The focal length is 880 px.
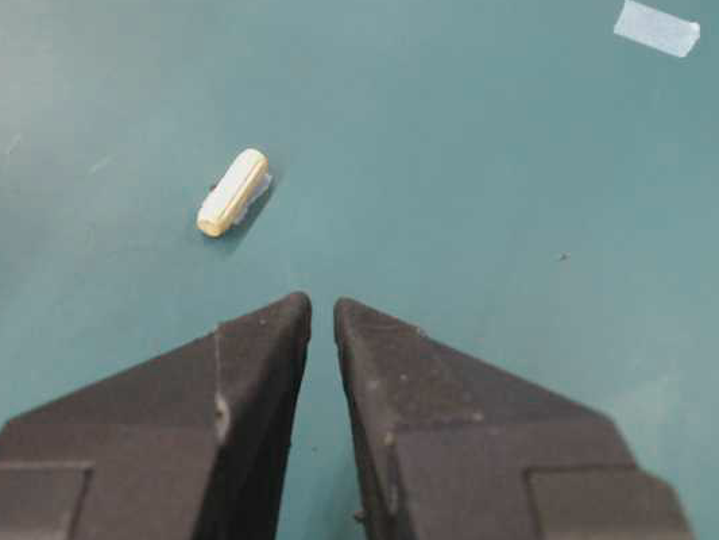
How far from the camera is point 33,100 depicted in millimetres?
212

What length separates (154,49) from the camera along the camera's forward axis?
0.746ft

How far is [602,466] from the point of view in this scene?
0.263 ft

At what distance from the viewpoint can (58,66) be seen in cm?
21.8

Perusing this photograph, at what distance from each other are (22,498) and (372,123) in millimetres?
166

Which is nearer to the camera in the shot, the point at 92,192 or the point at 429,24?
the point at 92,192

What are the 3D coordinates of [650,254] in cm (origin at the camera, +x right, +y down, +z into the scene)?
(7.5, -0.4, 22.6)

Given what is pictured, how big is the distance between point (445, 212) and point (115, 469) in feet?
0.490

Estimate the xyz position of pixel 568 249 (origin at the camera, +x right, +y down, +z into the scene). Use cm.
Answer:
(5.3, -0.5, 22.2)

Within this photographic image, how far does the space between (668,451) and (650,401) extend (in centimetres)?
1.2

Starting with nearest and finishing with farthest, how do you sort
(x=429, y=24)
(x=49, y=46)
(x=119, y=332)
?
1. (x=119, y=332)
2. (x=49, y=46)
3. (x=429, y=24)

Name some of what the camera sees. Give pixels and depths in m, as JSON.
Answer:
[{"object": "rod", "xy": [234, 192], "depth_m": 0.200}]

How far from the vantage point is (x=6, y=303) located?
0.184m

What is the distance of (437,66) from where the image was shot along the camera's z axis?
246mm

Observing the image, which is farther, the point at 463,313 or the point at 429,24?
the point at 429,24

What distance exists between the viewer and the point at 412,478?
8.6 cm

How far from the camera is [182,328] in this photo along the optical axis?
189mm

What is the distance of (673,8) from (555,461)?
9.40 inches
